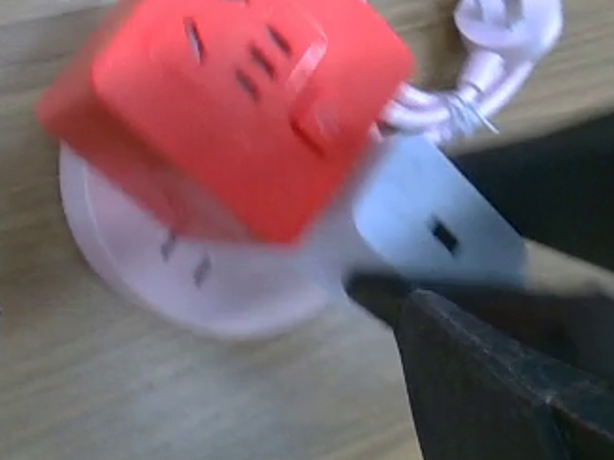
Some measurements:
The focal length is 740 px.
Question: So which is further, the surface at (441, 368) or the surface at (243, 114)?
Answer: The surface at (243, 114).

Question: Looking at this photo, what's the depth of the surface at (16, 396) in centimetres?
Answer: Around 21.6 centimetres.

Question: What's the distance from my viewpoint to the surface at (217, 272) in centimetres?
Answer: Around 21.9 centimetres.

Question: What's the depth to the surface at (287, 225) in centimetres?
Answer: Around 16.3 centimetres.

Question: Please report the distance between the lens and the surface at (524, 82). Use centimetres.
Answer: Around 31.6 centimetres.

